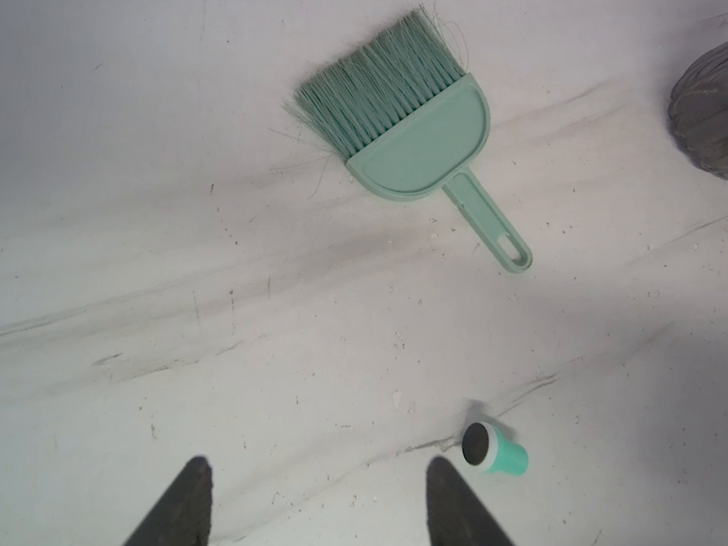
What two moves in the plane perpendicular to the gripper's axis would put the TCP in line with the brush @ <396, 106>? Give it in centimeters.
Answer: right by 5.3 centimeters / up by 4.0 centimeters
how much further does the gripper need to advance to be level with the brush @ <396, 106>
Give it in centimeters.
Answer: 25.0 centimeters
